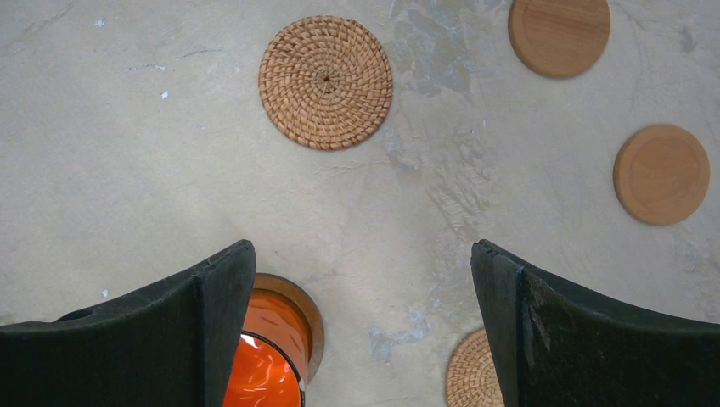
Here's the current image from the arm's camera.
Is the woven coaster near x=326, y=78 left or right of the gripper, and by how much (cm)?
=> 3.1 cm to the left.
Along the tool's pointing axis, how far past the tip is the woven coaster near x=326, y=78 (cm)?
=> 18.6 cm.
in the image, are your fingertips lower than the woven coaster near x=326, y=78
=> Yes.
